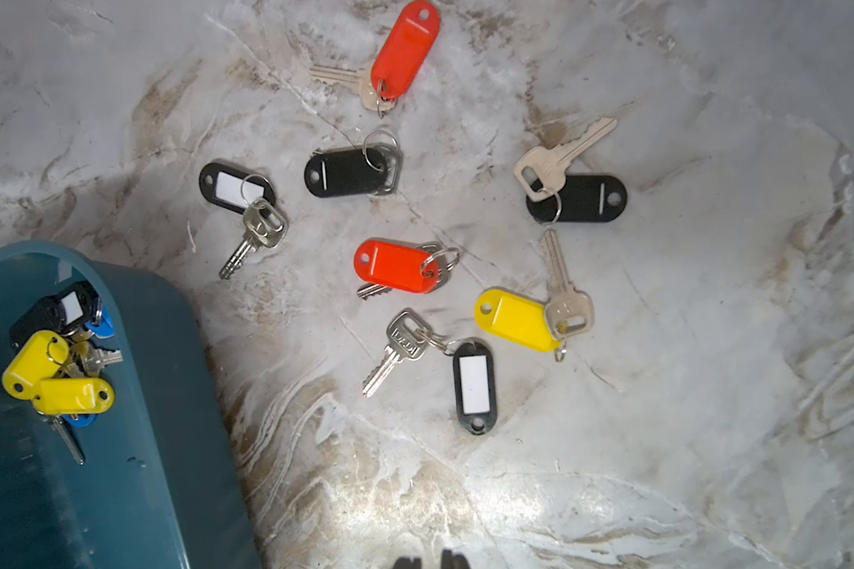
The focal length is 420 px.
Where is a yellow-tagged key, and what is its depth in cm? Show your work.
Location: (509, 315)
Edge pixels: (476, 304), (549, 330)
Apparent span = sqrt((549 - 476)^2 + (330 - 304)^2) = 77 px
Physical span ≈ 4.0 cm
Distance = focal length * physical span / apparent span = 420 * 4.0 / 77 = 21.8 cm
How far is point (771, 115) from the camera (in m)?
0.19
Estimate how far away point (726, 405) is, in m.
0.21
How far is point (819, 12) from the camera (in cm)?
18.7
